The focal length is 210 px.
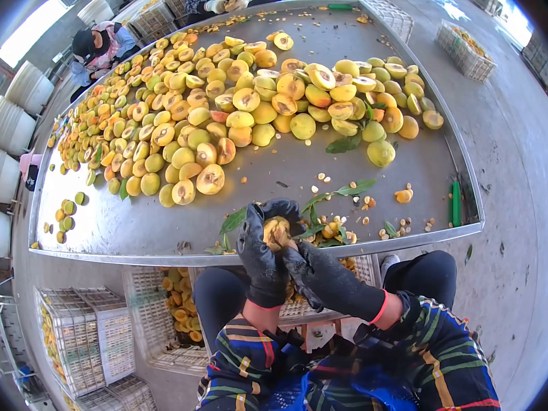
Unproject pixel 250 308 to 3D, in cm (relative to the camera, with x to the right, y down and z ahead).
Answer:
(-3.4, 15.0, 28.1)

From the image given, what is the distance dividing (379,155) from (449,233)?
23.0 centimetres

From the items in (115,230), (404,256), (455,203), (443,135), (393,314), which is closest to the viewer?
(393,314)

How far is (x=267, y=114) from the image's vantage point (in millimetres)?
464

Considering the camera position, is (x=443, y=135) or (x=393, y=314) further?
(x=443, y=135)

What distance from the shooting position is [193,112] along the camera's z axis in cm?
47.1

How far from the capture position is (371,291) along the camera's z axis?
0.752 ft

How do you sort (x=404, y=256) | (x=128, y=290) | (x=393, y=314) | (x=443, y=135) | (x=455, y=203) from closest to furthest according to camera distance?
(x=393, y=314), (x=455, y=203), (x=443, y=135), (x=128, y=290), (x=404, y=256)

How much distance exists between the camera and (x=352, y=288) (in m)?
0.231

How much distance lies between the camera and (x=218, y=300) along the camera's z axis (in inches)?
13.04

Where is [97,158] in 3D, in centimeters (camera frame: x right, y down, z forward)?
(-67.6, -19.0, 57.9)

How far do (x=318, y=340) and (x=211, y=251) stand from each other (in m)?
0.607

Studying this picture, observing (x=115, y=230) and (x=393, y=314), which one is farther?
(x=115, y=230)

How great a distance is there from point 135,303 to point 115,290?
0.541 metres

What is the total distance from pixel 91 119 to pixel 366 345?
1.194m

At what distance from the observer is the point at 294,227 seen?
0.311 metres

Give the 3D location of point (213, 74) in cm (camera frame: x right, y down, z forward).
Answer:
(-17.9, -39.7, 52.6)

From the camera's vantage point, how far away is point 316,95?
1.375ft

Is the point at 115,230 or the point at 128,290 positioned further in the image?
the point at 128,290

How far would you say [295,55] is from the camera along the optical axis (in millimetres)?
571

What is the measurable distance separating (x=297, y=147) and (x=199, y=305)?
399 mm

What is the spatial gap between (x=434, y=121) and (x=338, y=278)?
0.486 m

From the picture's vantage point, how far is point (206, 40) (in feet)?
2.421
